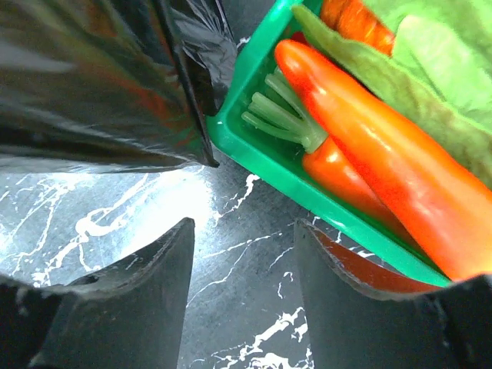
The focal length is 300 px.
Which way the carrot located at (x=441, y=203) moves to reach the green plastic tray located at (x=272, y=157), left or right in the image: left.
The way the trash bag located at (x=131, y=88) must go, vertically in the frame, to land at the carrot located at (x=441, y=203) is down.
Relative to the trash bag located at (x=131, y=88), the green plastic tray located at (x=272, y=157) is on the right in the image.
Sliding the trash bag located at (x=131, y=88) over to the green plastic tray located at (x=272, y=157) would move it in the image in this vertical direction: down.
